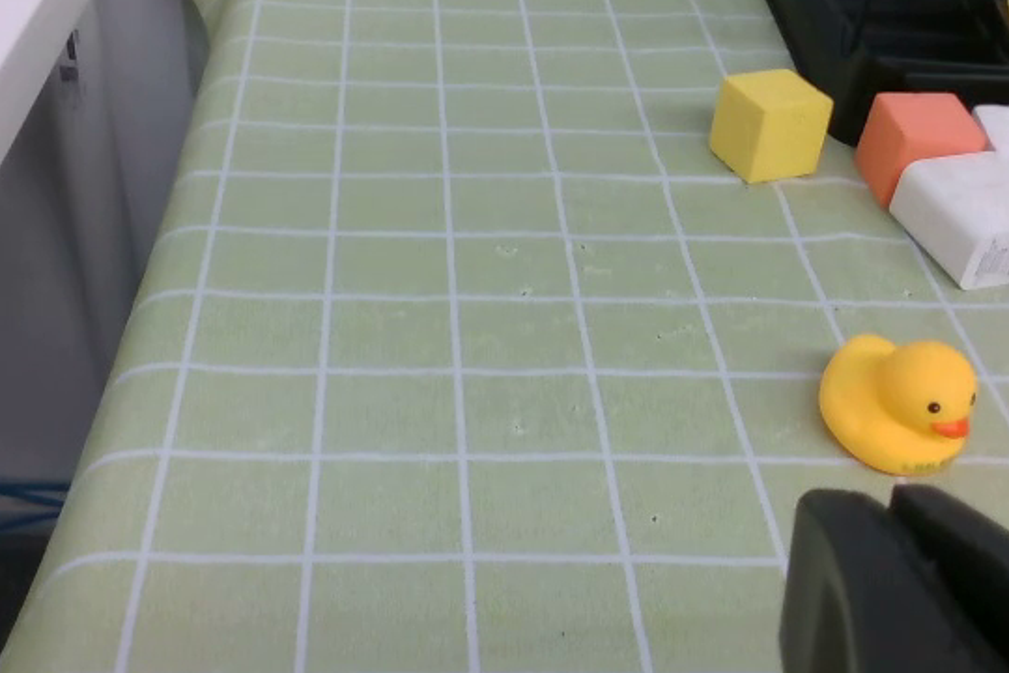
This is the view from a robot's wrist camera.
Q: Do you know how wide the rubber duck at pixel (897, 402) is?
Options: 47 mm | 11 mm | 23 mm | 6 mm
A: 47 mm
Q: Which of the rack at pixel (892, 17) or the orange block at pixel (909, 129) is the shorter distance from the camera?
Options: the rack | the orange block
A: the orange block
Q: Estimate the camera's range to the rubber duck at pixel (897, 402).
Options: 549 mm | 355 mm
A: 355 mm
